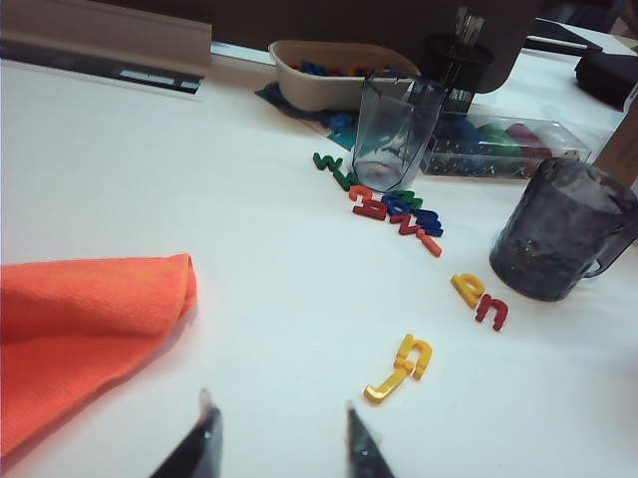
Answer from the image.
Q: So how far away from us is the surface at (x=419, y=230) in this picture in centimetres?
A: Roughly 41.9 cm
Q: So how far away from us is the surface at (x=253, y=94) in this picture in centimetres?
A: Roughly 58.5 cm
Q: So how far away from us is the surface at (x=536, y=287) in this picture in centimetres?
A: Roughly 37.8 cm
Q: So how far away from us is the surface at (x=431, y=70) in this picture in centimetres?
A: Roughly 57.8 cm
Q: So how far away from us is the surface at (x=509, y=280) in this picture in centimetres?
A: Roughly 38.9 cm
